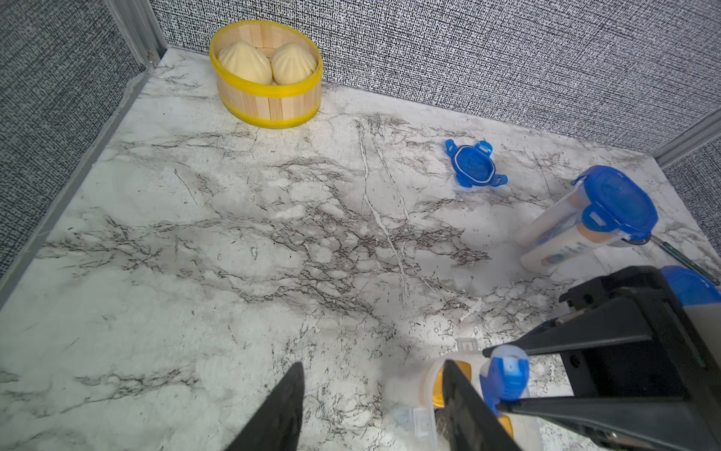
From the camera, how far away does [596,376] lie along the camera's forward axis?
5.80 inches

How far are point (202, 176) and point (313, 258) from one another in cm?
17.9

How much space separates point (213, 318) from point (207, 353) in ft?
0.102

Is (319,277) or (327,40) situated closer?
(319,277)

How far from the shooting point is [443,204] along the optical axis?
0.402 meters

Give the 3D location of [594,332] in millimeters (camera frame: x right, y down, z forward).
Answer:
(121, 52, 136)

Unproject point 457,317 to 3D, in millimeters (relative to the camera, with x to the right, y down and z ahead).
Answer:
(114, 106, 324)

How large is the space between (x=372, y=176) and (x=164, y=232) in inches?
10.82

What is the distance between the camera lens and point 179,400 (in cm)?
22.9

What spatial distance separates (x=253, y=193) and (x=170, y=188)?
96 millimetres

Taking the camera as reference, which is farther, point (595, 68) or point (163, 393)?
point (595, 68)

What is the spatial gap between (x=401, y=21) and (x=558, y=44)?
11.22 inches

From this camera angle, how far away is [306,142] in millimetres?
394

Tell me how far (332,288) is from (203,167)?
0.229 meters

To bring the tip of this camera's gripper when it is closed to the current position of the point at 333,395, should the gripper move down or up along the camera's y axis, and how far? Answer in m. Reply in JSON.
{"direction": "down", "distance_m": 0.108}

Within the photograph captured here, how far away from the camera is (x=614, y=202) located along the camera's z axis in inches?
10.75

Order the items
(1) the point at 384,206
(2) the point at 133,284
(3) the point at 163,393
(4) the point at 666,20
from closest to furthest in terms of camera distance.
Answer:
(3) the point at 163,393 < (2) the point at 133,284 < (1) the point at 384,206 < (4) the point at 666,20

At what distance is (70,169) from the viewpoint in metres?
0.292

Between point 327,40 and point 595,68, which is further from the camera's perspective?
point 595,68

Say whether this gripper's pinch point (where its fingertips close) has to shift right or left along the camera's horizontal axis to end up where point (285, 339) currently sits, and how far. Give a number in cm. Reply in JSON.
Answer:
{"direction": "left", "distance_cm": 8.9}

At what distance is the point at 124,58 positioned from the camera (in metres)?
0.374

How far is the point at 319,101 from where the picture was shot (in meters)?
0.423

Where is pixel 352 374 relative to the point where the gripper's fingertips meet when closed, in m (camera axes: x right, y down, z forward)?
(-0.018, 0.094, 0.174)

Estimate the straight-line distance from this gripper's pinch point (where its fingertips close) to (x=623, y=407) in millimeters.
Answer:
117

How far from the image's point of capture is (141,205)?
0.295m

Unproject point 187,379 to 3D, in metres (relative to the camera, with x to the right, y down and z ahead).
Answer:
(-0.170, 0.132, 0.236)

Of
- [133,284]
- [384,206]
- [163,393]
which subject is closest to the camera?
[163,393]
